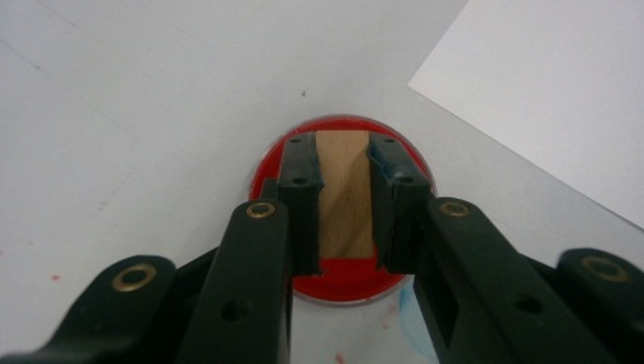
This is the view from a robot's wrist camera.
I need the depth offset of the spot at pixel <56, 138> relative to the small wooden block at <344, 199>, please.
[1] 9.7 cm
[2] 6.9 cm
[2]
